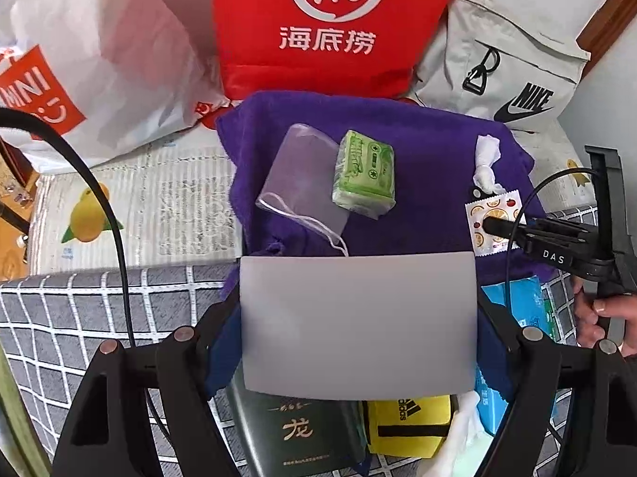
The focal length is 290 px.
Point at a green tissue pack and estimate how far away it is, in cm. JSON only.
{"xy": [363, 173], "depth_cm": 25.7}
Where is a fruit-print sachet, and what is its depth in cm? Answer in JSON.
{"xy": [489, 212], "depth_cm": 31.2}
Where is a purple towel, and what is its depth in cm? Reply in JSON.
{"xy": [399, 155], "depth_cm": 32.4}
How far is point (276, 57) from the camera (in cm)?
26.7
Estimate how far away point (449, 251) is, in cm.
28.5
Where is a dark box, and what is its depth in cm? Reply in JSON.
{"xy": [297, 431], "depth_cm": 13.4}
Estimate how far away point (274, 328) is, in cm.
9.1
